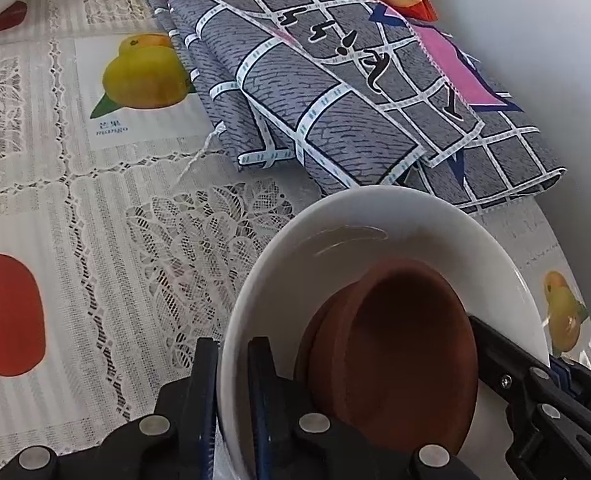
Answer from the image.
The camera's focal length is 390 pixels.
For this image, is the camera closer to the spot at pixel 149,474 or not, when compared with the spot at pixel 388,195? Yes or no?
Yes
Could you tell me how far apart the spot at pixel 81,322 and the spot at pixel 540,425 really are? (Unit: centimetres) Number only.
16.2
Which is the more distant of the spot at pixel 274,265 and the spot at pixel 139,366?
spot at pixel 139,366
Find the difference in distance from the camera, the spot at pixel 81,322 versus the spot at pixel 540,425. (Unit: centimetres) Number only.
5.4
The spot at pixel 31,371 is how far from the camera? (Unit: centimetres) Number only.
11.8
Find the distance between the spot at pixel 31,371 and the spot at pixel 139,366. (Unit: centimetres) Number only.
4.4
